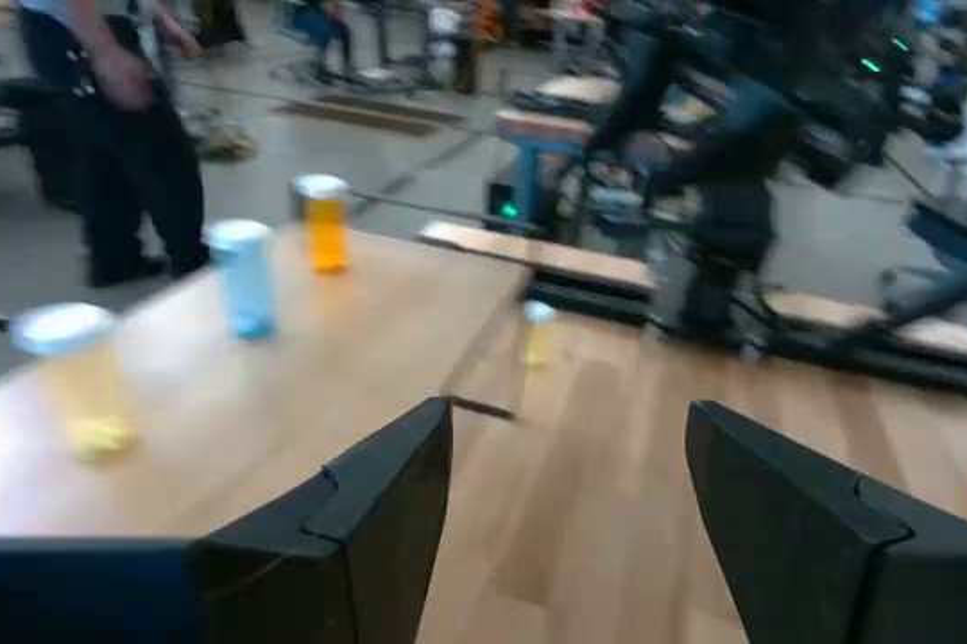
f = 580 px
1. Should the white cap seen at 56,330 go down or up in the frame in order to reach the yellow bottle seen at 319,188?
up
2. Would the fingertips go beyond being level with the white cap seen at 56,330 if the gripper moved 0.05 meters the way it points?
no
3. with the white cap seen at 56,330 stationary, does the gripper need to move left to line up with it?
yes
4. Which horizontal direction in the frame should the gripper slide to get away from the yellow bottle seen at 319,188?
right
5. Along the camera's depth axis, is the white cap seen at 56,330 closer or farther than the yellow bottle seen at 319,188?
closer
